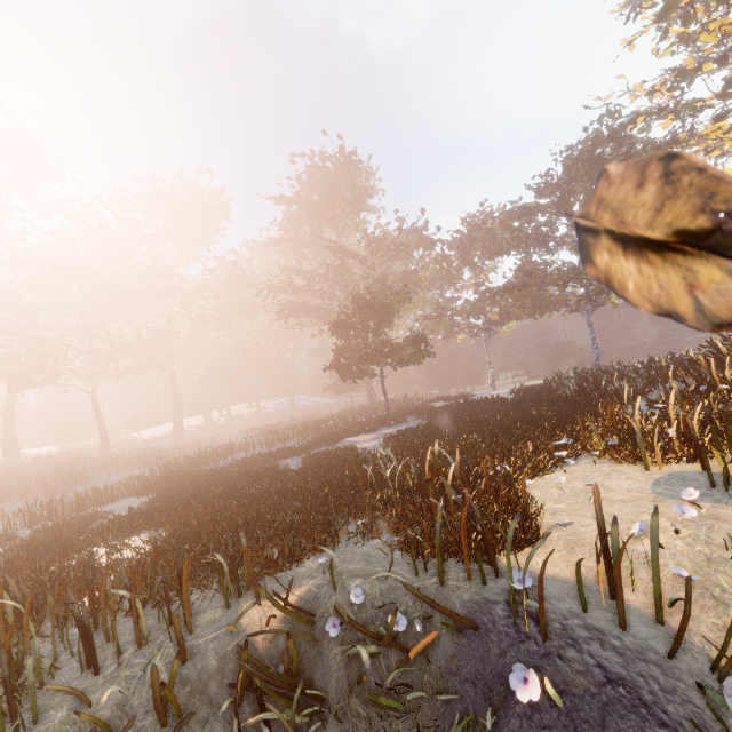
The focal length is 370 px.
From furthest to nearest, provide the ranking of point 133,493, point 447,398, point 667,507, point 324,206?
point 324,206
point 447,398
point 133,493
point 667,507

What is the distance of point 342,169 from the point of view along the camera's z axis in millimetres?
36625

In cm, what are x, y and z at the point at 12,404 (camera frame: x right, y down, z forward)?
(-4207, 455, 4350)

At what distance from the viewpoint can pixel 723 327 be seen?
375 millimetres

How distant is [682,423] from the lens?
24.5 feet

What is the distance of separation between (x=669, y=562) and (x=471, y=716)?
287cm

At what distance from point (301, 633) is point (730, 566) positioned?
533 cm

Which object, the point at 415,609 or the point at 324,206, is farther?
the point at 324,206

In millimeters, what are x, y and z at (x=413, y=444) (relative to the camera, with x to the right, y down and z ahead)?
(1708, 2820, 13172)

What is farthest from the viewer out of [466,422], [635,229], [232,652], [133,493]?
[133,493]

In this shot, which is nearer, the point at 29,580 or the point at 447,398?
the point at 29,580

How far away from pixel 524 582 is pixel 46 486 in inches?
1367

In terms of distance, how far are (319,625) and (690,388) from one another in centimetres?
1274

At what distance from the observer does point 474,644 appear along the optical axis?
13.1 feet

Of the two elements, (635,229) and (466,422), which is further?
(466,422)

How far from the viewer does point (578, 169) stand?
92.6 feet

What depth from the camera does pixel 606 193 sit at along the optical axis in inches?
20.2

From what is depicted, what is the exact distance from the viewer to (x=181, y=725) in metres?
3.54

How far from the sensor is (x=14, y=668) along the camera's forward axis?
447 cm

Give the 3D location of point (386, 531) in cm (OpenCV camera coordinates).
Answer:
(38, 315, 698)

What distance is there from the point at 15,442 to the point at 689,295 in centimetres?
6118

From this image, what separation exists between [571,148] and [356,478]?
32048 millimetres

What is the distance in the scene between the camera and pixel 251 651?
4.83 m
